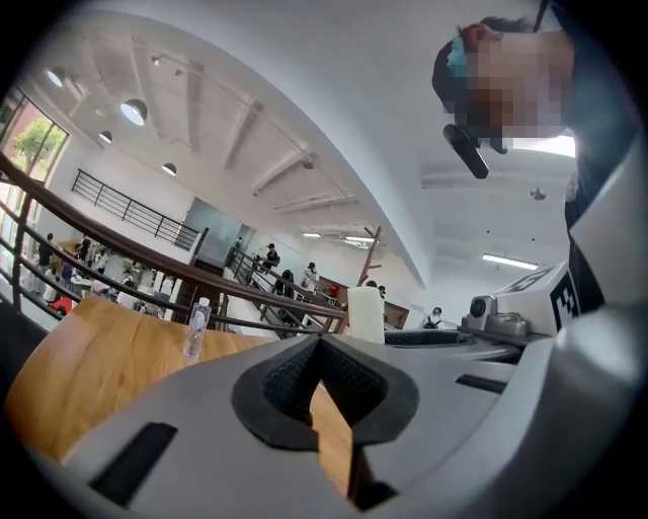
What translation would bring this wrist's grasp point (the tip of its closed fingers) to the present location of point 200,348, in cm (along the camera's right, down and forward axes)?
(-44.8, 27.0, 31.8)

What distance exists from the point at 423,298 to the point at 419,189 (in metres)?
2.962

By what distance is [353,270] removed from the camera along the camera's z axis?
210.52 inches

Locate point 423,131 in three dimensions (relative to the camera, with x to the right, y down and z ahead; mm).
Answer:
(1385, -1745, 1475)

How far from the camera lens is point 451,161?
1.653 metres

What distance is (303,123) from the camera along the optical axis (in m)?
0.817

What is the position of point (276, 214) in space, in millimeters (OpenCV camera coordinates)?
(-1950, -1995, 6416)

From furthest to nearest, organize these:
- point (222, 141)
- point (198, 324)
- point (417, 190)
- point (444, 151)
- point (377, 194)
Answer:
point (222, 141) → point (417, 190) → point (444, 151) → point (377, 194) → point (198, 324)

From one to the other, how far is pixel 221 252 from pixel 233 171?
327.9 cm

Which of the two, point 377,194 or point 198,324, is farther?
point 377,194

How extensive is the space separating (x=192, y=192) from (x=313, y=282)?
5254 millimetres

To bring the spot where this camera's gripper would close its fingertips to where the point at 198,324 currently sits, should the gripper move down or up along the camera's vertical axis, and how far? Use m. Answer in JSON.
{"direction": "down", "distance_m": 0.160}

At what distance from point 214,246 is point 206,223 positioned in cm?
99.9

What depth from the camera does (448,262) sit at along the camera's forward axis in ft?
11.750

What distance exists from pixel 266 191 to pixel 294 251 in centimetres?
260.2

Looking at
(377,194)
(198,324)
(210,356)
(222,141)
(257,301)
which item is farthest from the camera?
(222,141)

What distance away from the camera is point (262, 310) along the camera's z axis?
2587mm

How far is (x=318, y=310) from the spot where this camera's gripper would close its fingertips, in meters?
1.183

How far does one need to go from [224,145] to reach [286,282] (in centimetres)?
433.8

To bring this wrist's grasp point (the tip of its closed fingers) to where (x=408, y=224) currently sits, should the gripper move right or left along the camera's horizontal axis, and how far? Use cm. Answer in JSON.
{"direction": "right", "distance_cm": 125.0}

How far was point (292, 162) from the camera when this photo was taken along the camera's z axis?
3271mm

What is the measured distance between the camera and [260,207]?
593.9 centimetres

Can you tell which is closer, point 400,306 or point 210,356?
point 210,356

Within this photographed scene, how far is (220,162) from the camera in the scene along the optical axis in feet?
13.722

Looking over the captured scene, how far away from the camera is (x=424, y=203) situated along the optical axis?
240.2 centimetres

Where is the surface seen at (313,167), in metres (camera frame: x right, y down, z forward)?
(-0.133, -1.521, 2.301)

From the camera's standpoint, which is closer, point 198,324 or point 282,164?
point 198,324
